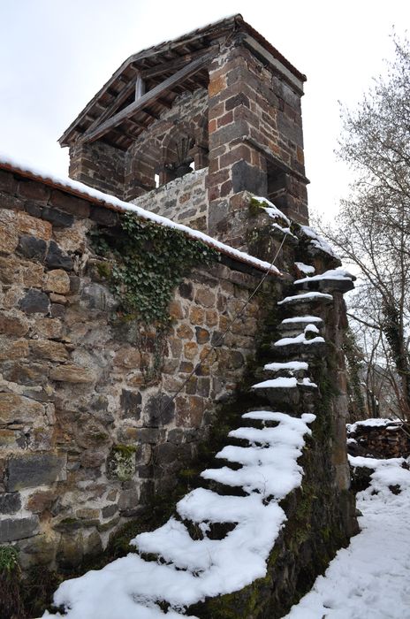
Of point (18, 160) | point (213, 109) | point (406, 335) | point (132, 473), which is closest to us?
point (18, 160)

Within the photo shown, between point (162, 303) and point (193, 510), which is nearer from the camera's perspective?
point (193, 510)

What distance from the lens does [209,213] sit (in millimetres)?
6633

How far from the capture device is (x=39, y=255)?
3141mm

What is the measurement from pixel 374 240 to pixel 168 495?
455 inches

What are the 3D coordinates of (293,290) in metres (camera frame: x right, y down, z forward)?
(1.14, -0.24, 5.71)

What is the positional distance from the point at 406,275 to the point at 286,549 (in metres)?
11.4

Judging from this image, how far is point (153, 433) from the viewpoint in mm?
3752

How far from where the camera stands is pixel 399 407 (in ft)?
25.2

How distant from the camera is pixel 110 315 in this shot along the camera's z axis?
11.6 ft

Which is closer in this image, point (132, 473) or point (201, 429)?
point (132, 473)

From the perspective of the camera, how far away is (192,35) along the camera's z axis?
7.09 meters

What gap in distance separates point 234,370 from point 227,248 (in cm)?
129

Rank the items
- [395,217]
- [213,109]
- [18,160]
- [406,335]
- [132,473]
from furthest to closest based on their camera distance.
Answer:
[406,335] > [395,217] > [213,109] > [132,473] > [18,160]

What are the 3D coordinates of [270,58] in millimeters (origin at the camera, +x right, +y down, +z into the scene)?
(1077, -4099, 7301)

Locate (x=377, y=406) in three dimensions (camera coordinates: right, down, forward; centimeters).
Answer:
(511, 286, 1319)

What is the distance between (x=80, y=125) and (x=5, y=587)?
27.7ft

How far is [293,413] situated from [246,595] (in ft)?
5.67

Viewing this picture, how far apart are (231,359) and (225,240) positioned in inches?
83.9

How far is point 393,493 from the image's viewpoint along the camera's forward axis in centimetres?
656

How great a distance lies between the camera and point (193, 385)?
424cm

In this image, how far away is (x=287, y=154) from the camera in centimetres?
740
